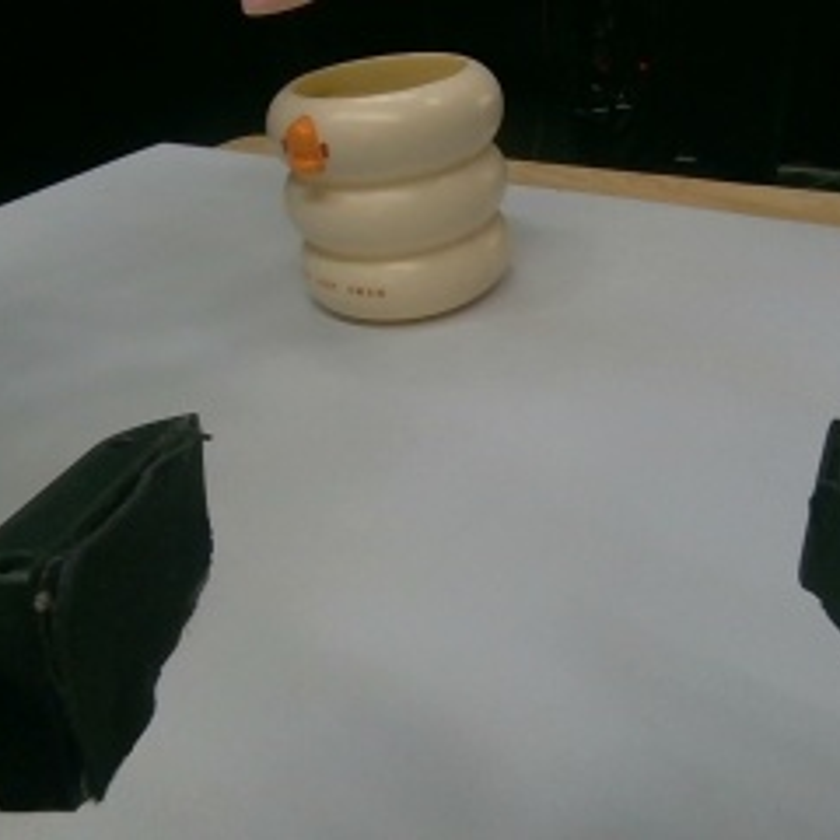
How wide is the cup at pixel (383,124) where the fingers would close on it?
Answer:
Maybe 98 mm.
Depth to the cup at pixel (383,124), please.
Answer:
Roughly 295 mm.
